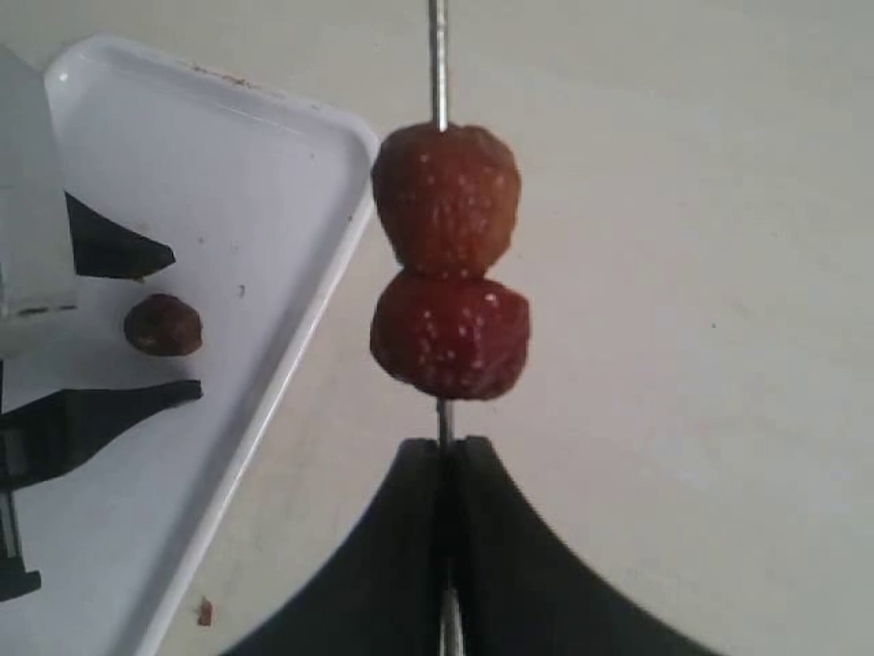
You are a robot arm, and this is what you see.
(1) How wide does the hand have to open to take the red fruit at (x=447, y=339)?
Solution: About 0.024 metres
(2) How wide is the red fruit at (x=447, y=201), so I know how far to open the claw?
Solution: About 0.022 metres
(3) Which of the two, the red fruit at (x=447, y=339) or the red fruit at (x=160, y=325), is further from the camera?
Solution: The red fruit at (x=160, y=325)
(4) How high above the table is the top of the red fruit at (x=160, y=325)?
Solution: About 0.023 metres
